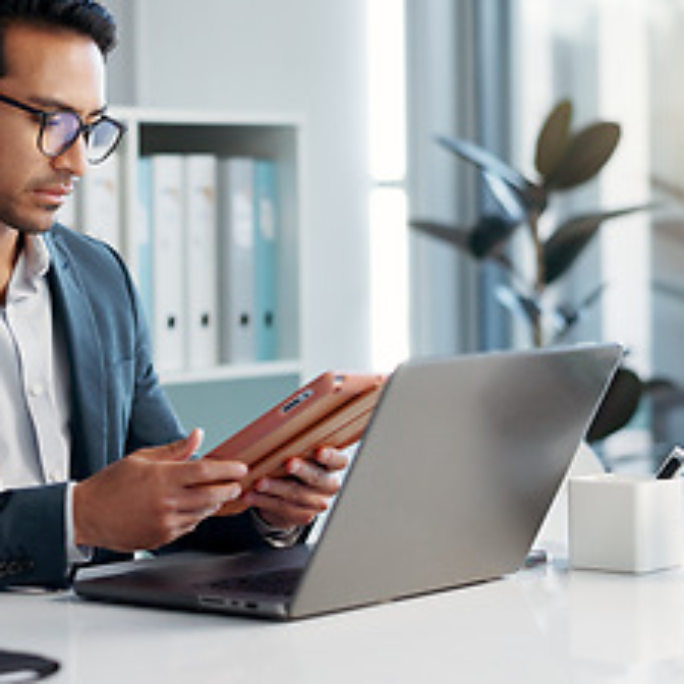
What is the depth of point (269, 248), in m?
3.584
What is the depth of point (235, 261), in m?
3.508
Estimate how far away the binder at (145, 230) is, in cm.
335.0
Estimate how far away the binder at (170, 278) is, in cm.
339.1
